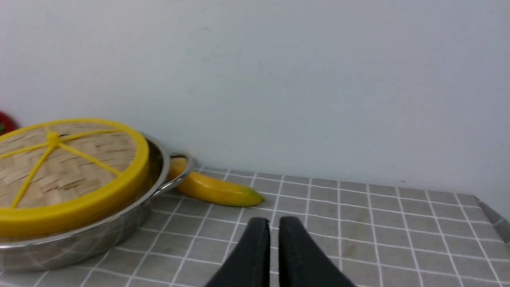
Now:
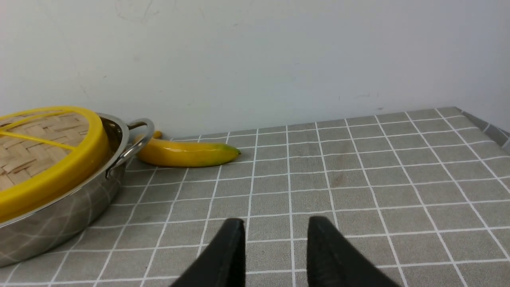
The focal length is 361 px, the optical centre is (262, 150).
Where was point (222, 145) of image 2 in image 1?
[249, 189]
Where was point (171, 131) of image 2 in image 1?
[203, 159]
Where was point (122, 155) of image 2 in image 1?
[161, 187]
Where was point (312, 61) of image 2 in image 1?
[346, 128]
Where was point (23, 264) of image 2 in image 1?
[50, 272]
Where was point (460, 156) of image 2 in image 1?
[468, 251]
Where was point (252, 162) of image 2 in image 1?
[272, 210]
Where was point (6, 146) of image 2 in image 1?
[62, 159]
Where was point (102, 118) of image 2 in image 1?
[149, 144]
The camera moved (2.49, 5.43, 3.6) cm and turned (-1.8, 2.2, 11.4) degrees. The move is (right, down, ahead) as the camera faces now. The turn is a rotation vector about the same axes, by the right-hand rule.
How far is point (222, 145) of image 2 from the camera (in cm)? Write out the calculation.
In image 1: (249, 189)
Lens distortion: small
Corrected for the turn = (249, 189) rotated by (1.8, -2.2, -11.4) degrees = (242, 181)
Shift in y = 181 − 145 = 36 px
Pixels from centre = 181 − 150 = 31 px
Depth = (focal length × move down − pixels from centre × move ahead) ÷ shift = (361 × 5.43 − 31 × 3.6) ÷ 36 = (1960.23 − 111.6) ÷ 36 = 1848.63 ÷ 36 = 51.4 cm
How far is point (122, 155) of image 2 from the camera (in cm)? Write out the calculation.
In image 1: (161, 187)
Lens distortion: small
Corrected for the turn = (161, 187) rotated by (1.8, -2.2, -11.4) degrees = (155, 197)
Shift in y = 197 − 155 = 42 px
Pixels from centre = 197 − 150 = 47 px
Depth = (focal length × move down − pixels from centre × move ahead) ÷ shift = (361 × 5.43 − 47 × 3.6) ÷ 42 = (1960.23 − 169.2) ÷ 42 = 1791.03 ÷ 42 = 42.6 cm
